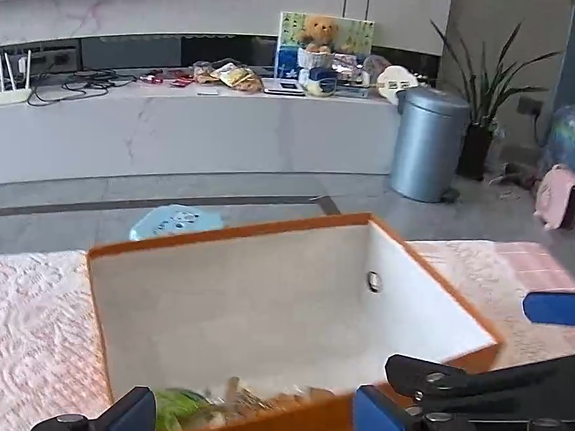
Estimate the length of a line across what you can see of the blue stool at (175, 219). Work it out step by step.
Real size: about 21.3 cm
Edges: (134, 225), (217, 213)
Size in pixels = sqrt((217 - 134)^2 + (225 - 213)^2) = 84 px
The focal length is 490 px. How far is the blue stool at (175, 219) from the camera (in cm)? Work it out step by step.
Depth = focal length * real size / size in pixels = 490 * 21.3 / 84 = 124.2 cm
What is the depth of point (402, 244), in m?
0.46
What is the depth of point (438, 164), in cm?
167.2
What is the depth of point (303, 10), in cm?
171.0
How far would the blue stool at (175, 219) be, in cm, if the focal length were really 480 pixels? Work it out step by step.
Depth = focal length * real size / size in pixels = 480 * 21.3 / 84 = 121.7 cm
